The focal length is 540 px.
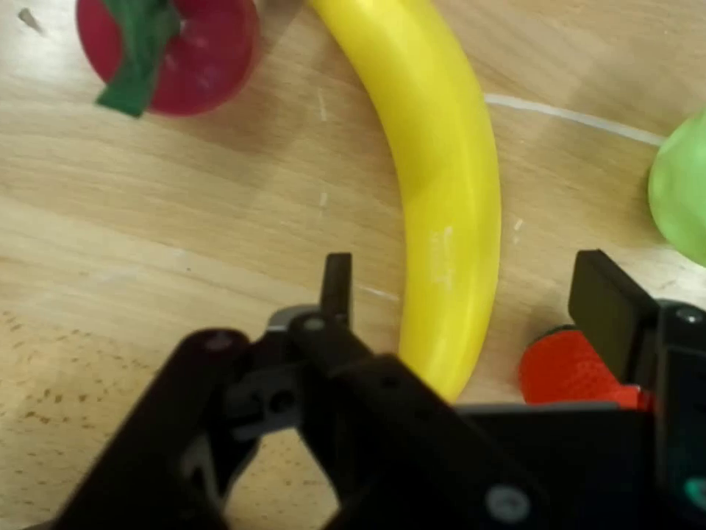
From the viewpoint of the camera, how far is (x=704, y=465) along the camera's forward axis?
69 millimetres

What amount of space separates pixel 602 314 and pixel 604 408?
49 millimetres

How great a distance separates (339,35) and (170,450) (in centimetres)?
15.3

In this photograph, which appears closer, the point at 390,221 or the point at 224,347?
the point at 224,347

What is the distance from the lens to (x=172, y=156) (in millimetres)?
213

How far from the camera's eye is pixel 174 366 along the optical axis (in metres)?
0.10

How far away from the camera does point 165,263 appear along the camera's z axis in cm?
21.7

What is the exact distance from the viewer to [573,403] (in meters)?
0.09

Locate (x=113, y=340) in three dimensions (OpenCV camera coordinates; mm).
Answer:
(-94, 30, 220)

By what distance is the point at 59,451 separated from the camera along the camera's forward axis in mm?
224

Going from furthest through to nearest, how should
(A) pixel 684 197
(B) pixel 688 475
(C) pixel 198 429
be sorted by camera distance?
(A) pixel 684 197
(C) pixel 198 429
(B) pixel 688 475

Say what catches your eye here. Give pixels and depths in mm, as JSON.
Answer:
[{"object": "red strawberry", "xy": [565, 368], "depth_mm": 190}, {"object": "yellow banana", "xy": [448, 206], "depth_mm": 185}]

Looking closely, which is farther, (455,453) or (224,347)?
(224,347)

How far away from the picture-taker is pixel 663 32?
0.683 ft

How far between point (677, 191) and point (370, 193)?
0.11 metres

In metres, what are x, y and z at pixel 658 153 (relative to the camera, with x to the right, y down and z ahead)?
(0.117, -0.043, 0.200)

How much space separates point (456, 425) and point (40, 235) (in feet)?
0.65

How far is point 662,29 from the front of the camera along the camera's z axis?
8.19 inches
